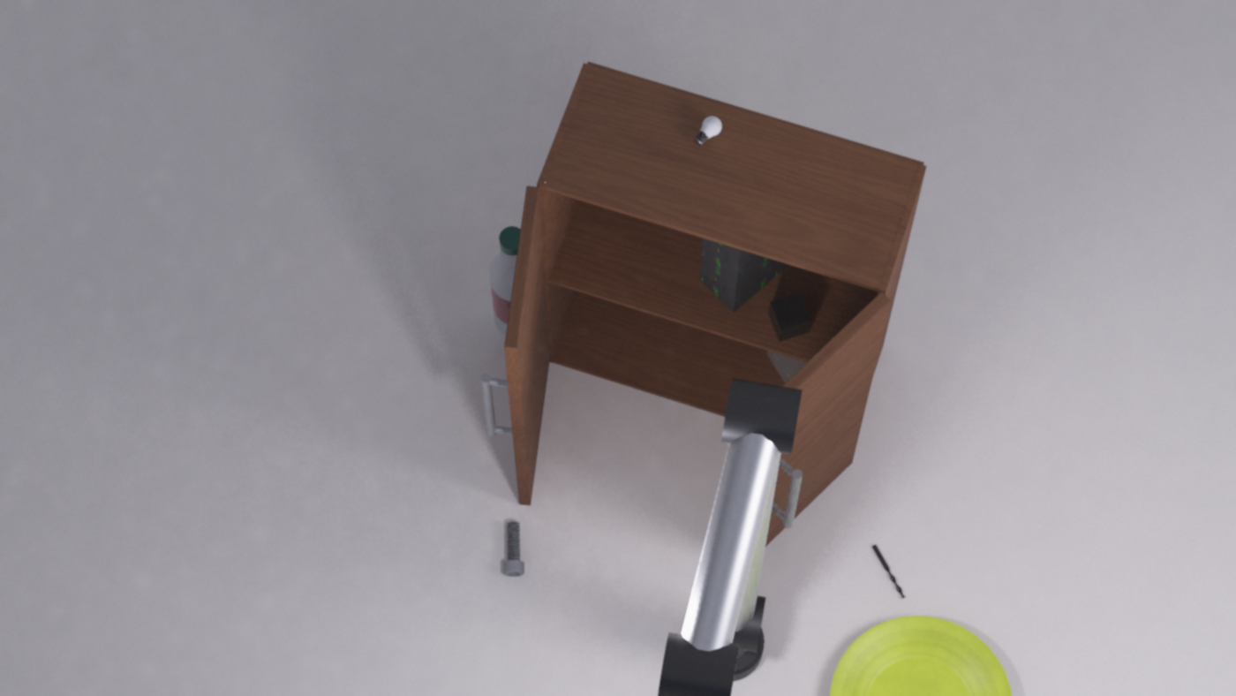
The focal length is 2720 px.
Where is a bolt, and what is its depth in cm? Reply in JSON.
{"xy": [513, 551], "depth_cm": 322.2}
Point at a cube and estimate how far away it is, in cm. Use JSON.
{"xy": [789, 316], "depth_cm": 304.5}
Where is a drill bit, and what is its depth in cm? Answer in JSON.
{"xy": [887, 569], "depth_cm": 322.9}
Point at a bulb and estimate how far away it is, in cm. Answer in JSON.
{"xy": [708, 130], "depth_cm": 288.1}
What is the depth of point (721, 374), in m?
3.320
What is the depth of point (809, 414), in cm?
291.3
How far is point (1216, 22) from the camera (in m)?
3.517
